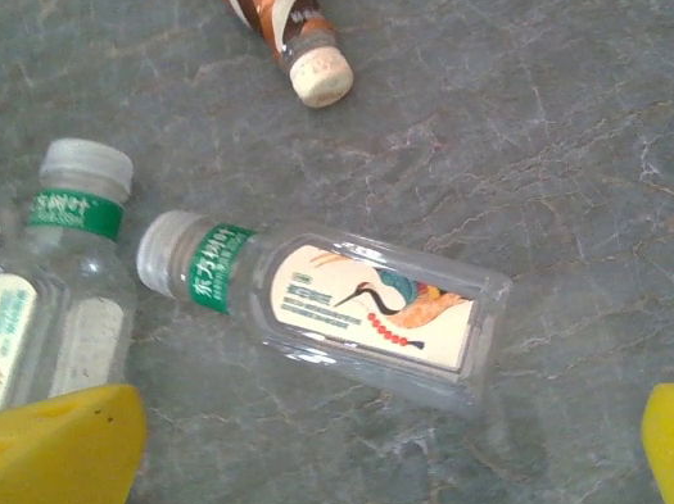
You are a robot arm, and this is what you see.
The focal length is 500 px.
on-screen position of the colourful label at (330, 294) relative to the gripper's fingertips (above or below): above
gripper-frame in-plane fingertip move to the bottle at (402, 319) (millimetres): right by 4, down by 42
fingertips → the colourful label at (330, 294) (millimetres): 102
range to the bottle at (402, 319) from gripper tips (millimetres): 92
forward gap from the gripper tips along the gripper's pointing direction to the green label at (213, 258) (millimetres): 117
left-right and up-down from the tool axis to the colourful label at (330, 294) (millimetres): left by 24, down by 38
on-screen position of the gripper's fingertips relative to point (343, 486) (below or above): above
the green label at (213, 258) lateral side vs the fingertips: left
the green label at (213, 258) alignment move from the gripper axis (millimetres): left by 76, down by 36
